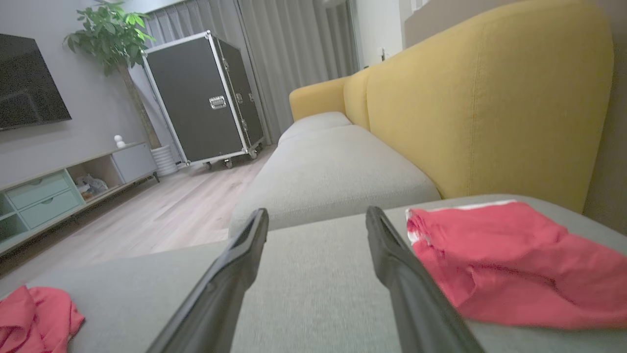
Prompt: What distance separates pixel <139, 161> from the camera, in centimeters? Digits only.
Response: 250.2

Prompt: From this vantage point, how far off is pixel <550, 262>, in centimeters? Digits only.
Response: 19.7

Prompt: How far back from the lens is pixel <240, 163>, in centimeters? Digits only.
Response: 277.8

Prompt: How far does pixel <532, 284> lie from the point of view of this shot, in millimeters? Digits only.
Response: 204

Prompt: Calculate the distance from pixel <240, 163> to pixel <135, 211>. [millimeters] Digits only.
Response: 1137

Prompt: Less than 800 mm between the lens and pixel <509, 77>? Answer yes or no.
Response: yes

